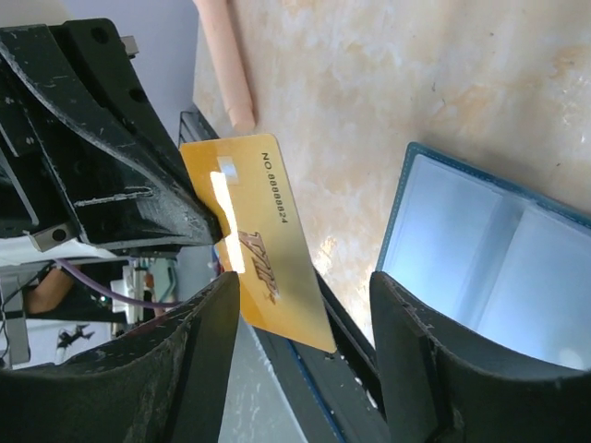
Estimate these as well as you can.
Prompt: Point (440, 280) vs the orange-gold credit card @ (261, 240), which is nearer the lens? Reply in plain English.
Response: Between point (440, 280) and the orange-gold credit card @ (261, 240), the lens is nearest to the orange-gold credit card @ (261, 240).

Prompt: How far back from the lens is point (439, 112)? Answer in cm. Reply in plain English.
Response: From the lens, point (439, 112) is about 21.9 centimeters away.

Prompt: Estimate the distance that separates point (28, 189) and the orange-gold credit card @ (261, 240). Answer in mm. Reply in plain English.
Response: As the crow flies, point (28, 189) to the orange-gold credit card @ (261, 240) is 125 millimeters.

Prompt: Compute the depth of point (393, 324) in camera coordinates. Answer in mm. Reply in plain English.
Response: From where the picture was taken, point (393, 324) is about 109 millimeters away.

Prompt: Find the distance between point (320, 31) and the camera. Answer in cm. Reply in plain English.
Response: From the lens, point (320, 31) is about 32.0 centimeters away.

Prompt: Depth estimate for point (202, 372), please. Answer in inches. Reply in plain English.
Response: Point (202, 372) sits 3.9 inches from the camera.

